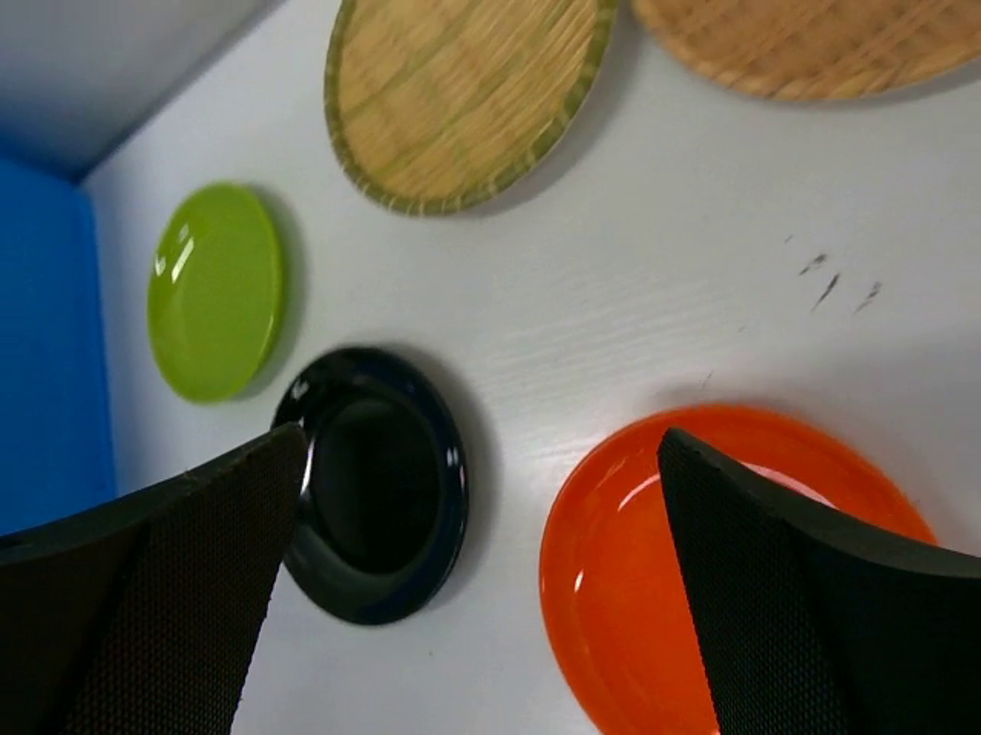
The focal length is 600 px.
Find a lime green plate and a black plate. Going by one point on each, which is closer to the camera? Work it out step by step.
Lime green plate: pixel (216, 276), depth ≈ 41.6 cm
Black plate: pixel (376, 542), depth ≈ 32.6 cm
Depths: 32.6 < 41.6
Closer to the camera: black plate
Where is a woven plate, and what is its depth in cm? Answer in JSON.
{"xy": [451, 95], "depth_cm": 31.3}
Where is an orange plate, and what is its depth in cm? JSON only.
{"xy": [615, 605], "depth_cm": 25.6}
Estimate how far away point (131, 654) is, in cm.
8.0
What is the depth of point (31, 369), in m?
0.45
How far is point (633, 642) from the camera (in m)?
0.25
